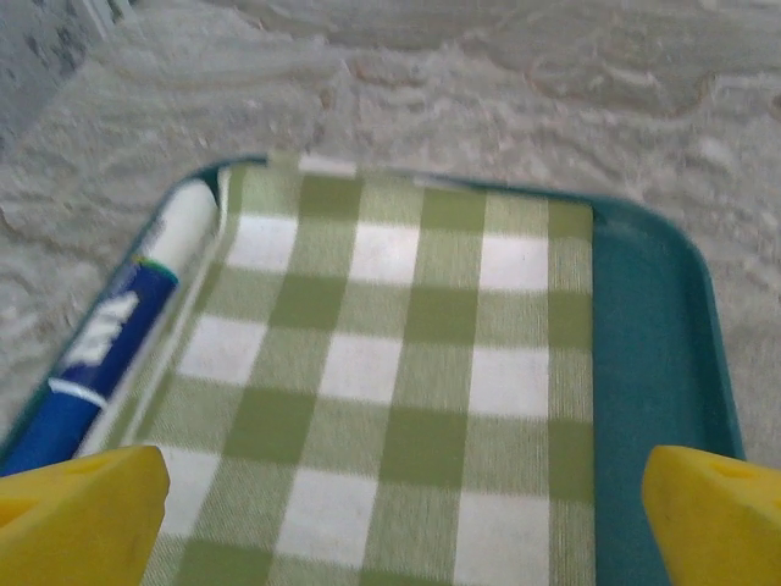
Q: is the teal tray at <683, 329> farther than 7.5 centimeters from the gripper fingertips, measured straight-line?
A: Yes
Q: Consider the green checked cloth at <391, 354>. Is the teal tray at <683, 329> to its right or its left in the image?
A: right
